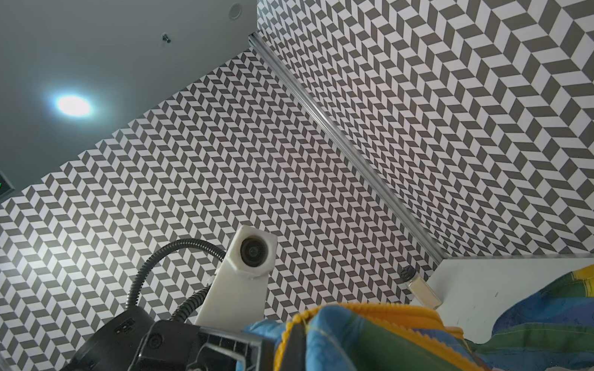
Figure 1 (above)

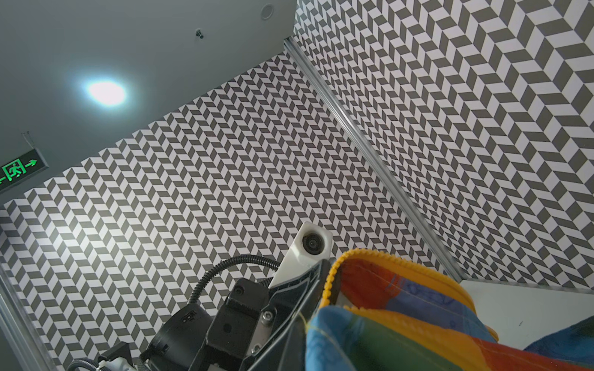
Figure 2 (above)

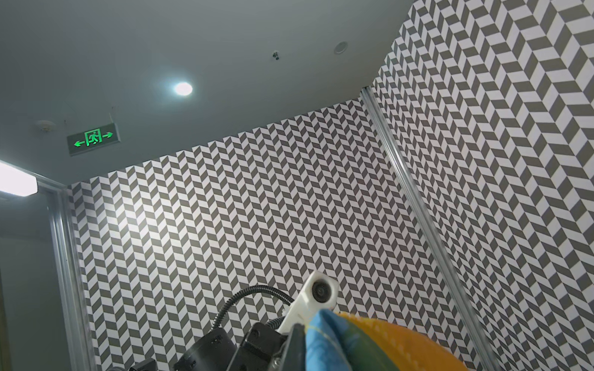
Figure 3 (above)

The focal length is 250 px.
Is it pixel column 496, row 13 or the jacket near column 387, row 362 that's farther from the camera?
pixel column 496, row 13
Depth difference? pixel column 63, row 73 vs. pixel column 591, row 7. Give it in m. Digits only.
0.192
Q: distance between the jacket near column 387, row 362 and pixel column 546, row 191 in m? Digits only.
0.591
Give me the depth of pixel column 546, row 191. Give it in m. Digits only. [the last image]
0.455
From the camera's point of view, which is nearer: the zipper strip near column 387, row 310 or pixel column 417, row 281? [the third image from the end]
zipper strip near column 387, row 310
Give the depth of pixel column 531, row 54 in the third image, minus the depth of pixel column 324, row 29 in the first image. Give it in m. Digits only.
-0.204
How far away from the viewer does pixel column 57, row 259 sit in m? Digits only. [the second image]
0.641
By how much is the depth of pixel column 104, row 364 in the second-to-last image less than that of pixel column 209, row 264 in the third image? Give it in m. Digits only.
0.381
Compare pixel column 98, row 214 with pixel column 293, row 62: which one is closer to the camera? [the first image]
pixel column 98, row 214
